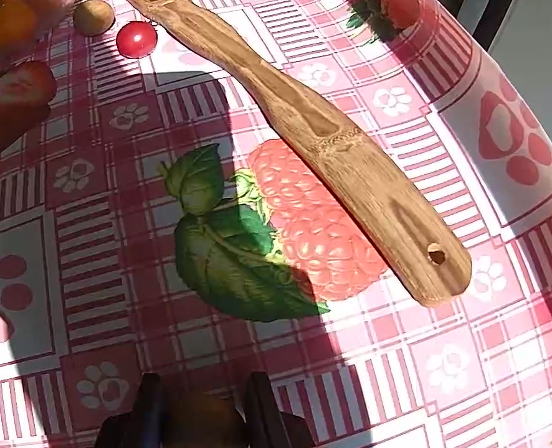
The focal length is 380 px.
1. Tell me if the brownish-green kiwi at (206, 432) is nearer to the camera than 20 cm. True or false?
True
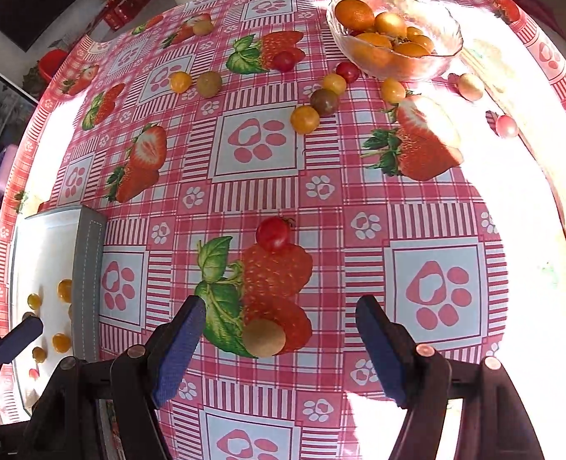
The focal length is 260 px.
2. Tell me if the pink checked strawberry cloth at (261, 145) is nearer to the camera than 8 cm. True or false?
False
